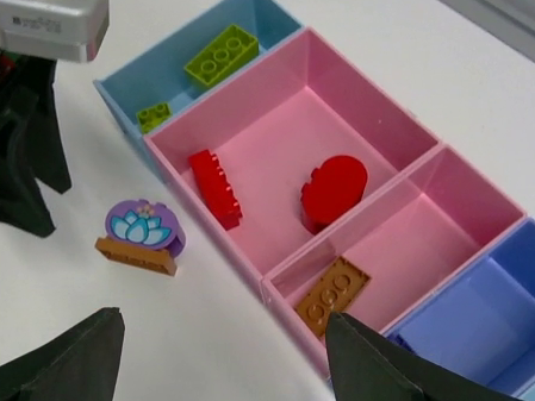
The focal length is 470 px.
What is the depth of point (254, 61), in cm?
37.7
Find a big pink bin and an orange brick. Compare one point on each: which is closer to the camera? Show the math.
Big pink bin: pixel (280, 132), depth ≈ 43.0 cm
Orange brick: pixel (331, 292), depth ≈ 36.6 cm
Compare the depths: 36.6 < 43.0
Closer to the camera: orange brick
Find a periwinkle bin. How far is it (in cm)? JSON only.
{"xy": [495, 312], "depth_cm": 35.2}
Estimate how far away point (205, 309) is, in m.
0.383
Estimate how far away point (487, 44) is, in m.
0.438
